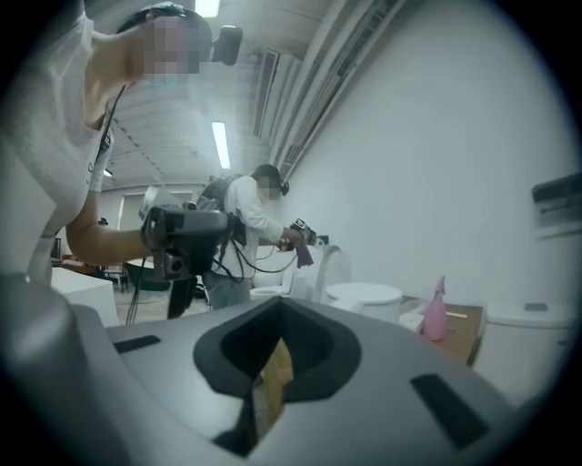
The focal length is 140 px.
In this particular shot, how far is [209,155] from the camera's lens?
227.1 centimetres

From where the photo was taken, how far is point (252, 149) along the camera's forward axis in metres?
2.317

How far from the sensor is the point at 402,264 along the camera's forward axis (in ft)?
2.333

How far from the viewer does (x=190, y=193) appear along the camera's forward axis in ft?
10.365

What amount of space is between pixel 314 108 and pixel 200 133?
1.716 metres

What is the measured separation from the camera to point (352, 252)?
1.171 m

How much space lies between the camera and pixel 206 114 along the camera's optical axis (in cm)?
144.6

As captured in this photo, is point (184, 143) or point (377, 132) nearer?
point (377, 132)

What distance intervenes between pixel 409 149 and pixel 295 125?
1488 mm

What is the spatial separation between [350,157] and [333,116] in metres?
0.697

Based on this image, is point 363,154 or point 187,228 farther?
point 363,154

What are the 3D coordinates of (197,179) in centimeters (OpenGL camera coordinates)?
(-237.6, 126.1, -300.4)

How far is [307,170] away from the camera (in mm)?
2053

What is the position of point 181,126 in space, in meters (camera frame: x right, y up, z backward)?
(-1.744, 1.629, -1.528)

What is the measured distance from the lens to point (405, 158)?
25.97 inches

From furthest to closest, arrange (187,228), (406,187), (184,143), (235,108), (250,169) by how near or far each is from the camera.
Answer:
(250,169)
(184,143)
(235,108)
(406,187)
(187,228)

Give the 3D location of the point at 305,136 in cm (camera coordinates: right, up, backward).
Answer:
(21.7, 141.8, -187.7)

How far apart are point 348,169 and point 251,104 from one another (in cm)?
158.6

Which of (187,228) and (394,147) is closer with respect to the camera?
(187,228)

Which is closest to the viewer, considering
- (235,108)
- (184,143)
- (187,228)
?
(187,228)

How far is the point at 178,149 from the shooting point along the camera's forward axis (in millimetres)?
1955

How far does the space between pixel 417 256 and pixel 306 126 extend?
1.975 meters

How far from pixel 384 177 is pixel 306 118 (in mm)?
1332
